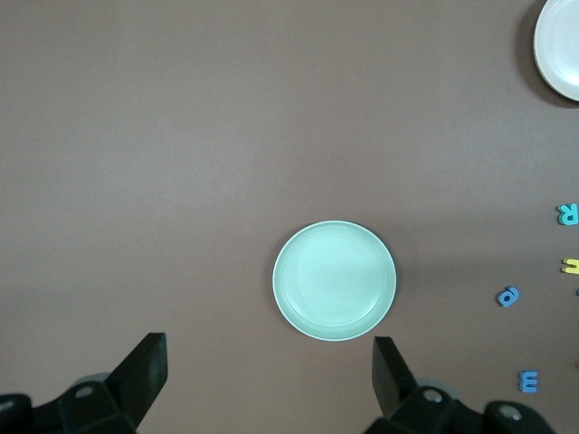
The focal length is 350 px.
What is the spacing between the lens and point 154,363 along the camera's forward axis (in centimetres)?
13.8

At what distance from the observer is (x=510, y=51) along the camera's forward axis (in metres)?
0.557

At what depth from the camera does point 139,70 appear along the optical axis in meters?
0.572

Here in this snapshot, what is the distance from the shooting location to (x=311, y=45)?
0.563m

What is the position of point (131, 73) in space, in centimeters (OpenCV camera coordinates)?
(-26.5, -24.3, 57.3)

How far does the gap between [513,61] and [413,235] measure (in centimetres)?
32.0

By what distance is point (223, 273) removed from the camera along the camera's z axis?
0.596 m

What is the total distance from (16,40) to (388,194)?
26.04 inches

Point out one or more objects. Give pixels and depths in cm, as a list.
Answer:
- green plate [335,281]: 58.8 cm

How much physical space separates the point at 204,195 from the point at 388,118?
32.9 cm

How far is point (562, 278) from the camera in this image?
0.584m

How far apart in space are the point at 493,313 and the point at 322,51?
0.521m

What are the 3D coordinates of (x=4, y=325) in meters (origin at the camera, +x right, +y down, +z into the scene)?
(-0.506, 0.185, 0.611)

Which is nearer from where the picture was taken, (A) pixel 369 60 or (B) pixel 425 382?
(A) pixel 369 60

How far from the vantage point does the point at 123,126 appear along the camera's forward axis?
58.0 cm

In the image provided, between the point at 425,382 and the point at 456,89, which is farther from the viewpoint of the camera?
the point at 425,382

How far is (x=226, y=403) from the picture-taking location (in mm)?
614
